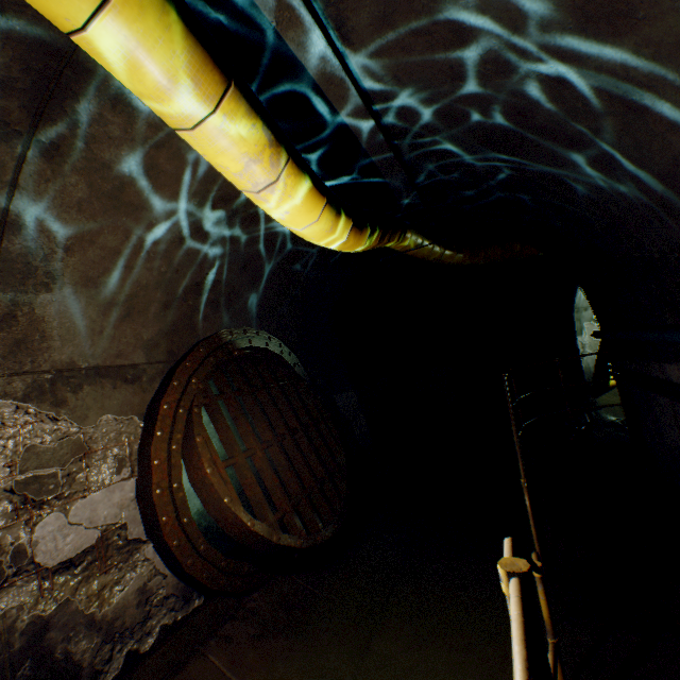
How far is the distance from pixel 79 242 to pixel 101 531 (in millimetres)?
2340

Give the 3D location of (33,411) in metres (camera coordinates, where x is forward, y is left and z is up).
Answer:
(2.53, 2.28, -0.53)

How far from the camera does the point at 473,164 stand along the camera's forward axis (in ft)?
11.4

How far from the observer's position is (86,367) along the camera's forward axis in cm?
286

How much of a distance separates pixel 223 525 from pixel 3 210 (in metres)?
2.94

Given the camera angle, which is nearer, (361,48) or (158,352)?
(361,48)

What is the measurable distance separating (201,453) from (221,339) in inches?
55.8

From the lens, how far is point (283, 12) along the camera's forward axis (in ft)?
5.86

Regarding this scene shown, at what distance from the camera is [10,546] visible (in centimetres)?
232

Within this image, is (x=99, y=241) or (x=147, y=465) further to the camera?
(x=147, y=465)

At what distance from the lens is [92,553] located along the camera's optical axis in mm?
2746

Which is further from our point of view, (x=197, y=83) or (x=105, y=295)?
(x=105, y=295)

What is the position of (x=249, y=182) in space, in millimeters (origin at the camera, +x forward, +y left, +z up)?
(1982, 530, 920)

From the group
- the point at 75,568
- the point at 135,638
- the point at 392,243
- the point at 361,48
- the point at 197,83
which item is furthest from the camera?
the point at 392,243

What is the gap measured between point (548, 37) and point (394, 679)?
4833mm

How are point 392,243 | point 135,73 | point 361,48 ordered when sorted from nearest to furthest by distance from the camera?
point 135,73
point 361,48
point 392,243

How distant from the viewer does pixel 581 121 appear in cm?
218

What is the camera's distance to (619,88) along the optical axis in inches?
70.1

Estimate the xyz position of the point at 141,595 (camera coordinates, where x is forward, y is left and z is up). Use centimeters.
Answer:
(301, 176, -226)

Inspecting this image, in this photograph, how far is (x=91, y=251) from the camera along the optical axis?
8.70ft

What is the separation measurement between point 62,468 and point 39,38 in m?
2.77

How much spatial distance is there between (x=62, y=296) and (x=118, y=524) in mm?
1970

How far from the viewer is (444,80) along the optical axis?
2.36 metres
